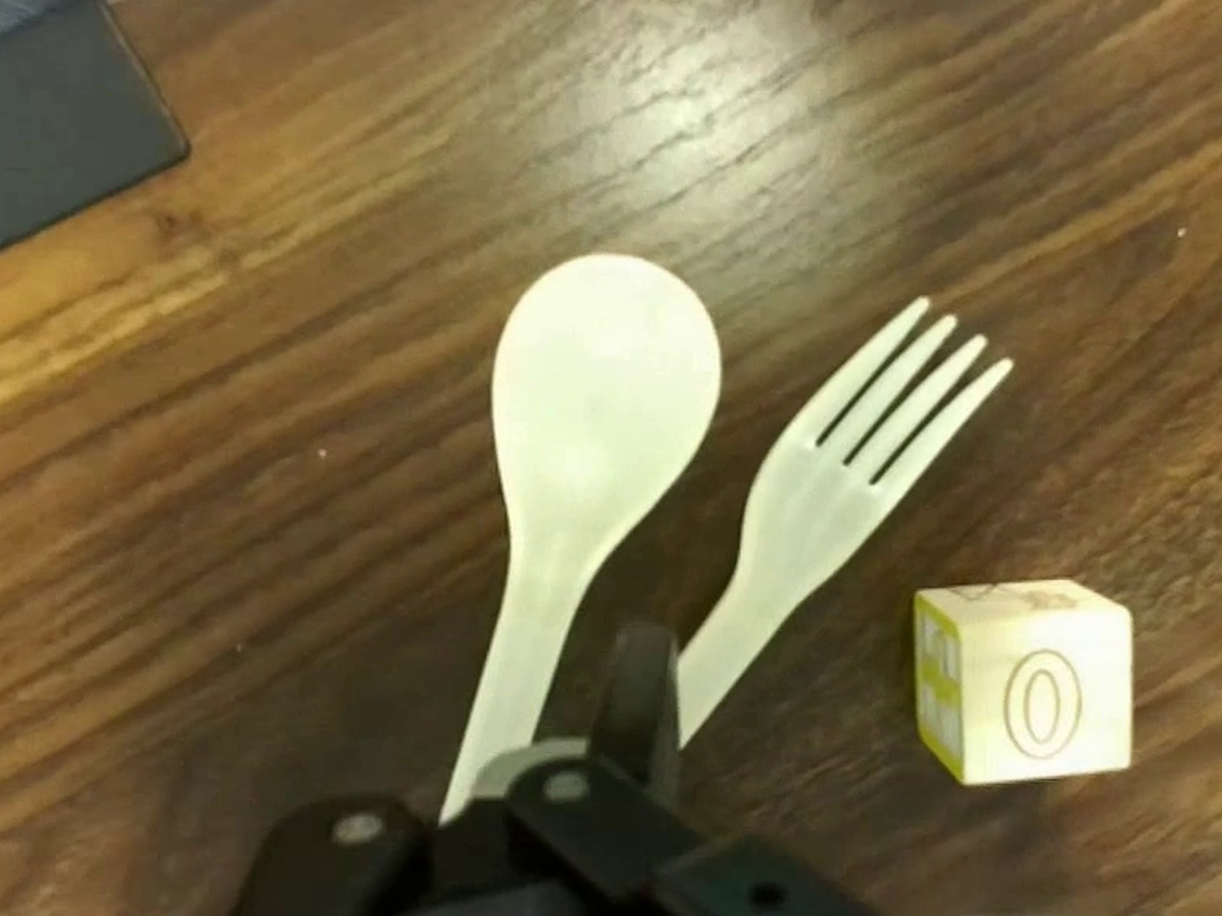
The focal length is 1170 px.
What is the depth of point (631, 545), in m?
0.213
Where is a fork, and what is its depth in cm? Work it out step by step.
Location: (811, 513)
Opposite edges: (757, 475), (852, 555)
Span in pixels = sqrt((852 - 757)^2 + (555 - 475)^2) = 124 px
Real span: about 2.3 cm
Distance = focal length * real span / span in pixels = 1170 * 2.3 / 124 = 21.7 cm
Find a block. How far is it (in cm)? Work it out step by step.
Location: (1025, 684)
Opposite edges: (913, 687), (1132, 677)
Span in pixels = sqrt((1132 - 913)^2 + (687 - 677)^2) = 219 px
Real span: about 4.0 cm
Distance = focal length * real span / span in pixels = 1170 * 4.0 / 219 = 21.4 cm
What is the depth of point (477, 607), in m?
0.211
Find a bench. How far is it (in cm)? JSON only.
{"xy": [228, 574], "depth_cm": 20.3}
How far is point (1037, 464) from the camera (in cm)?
22.2
